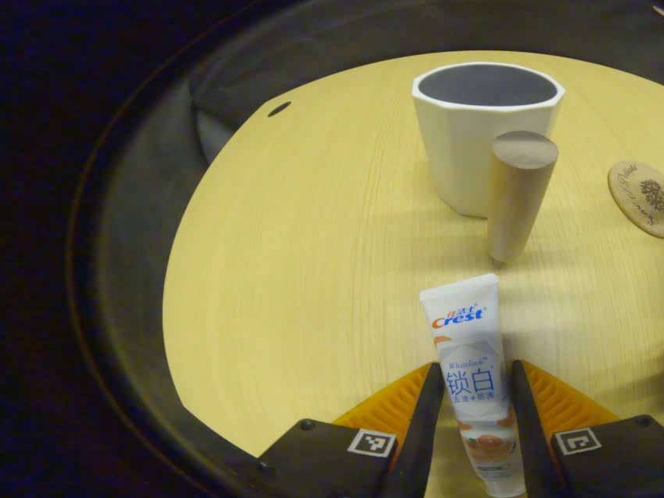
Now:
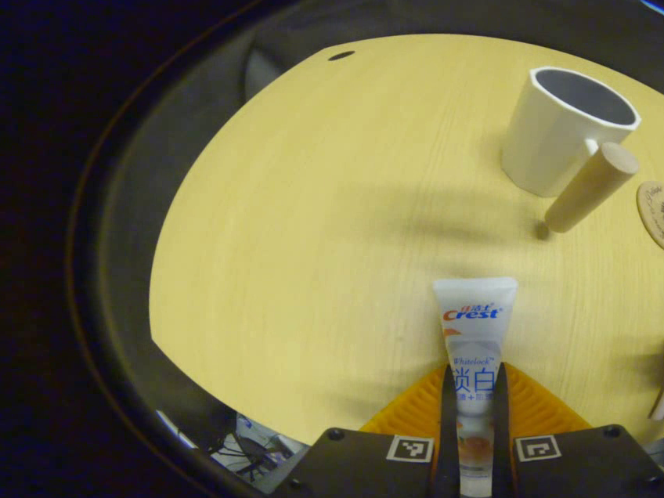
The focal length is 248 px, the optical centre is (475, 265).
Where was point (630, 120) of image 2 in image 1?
[550, 96]
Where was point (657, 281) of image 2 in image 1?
[656, 275]
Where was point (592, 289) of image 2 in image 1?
[575, 308]
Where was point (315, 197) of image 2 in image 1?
[274, 267]
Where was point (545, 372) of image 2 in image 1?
hidden
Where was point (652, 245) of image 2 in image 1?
[641, 235]
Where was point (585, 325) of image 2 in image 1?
[576, 351]
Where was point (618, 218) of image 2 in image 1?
[590, 215]
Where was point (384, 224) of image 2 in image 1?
[333, 284]
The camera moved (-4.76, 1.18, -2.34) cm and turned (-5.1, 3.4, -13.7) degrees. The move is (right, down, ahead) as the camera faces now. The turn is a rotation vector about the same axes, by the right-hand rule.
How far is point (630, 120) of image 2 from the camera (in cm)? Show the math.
Same point in image 1: (550, 96)
Lens distortion: too large to triangulate
Depth: about 12.3 cm
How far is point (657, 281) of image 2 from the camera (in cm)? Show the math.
Same point in image 1: (656, 275)
Lens distortion: too large to triangulate
Depth: about 20.9 cm
